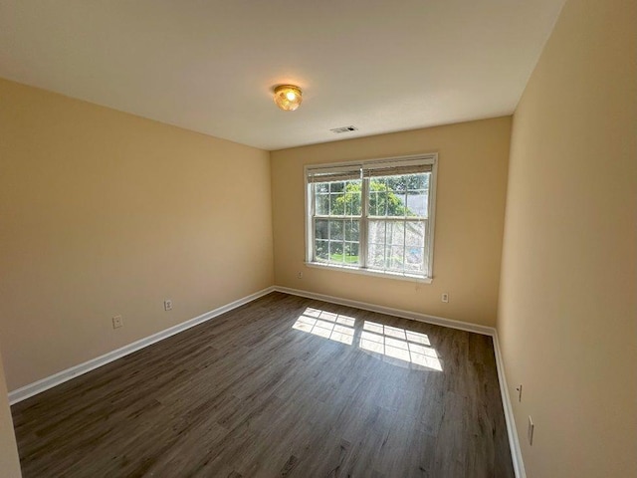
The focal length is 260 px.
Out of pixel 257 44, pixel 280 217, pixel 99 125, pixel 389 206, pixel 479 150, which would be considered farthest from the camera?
pixel 280 217

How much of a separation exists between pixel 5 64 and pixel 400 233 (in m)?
3.81

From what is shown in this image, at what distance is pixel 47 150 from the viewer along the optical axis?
2.17m

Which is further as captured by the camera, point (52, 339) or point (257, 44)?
point (52, 339)

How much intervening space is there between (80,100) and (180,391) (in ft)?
8.77

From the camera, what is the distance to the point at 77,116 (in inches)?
91.1

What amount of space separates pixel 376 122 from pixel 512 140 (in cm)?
137

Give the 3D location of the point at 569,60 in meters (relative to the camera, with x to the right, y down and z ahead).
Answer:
(1.07, -0.76, 1.12)

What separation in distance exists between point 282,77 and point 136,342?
118 inches

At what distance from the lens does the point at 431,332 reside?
10.4 feet

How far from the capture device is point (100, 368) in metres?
2.52

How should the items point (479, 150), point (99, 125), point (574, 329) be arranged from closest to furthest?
point (574, 329) → point (99, 125) → point (479, 150)

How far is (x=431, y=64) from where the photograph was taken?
5.84ft

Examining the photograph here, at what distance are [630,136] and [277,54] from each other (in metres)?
1.69

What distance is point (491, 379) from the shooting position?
7.60 feet

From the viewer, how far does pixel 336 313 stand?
148 inches

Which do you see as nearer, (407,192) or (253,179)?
(407,192)

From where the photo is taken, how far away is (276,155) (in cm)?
441

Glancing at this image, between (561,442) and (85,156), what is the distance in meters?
3.64

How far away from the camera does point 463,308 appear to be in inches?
127

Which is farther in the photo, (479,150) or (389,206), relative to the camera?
(389,206)

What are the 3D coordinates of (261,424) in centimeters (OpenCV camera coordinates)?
(-41, 132, 188)

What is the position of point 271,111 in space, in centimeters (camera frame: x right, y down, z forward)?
(-46, -125, 258)
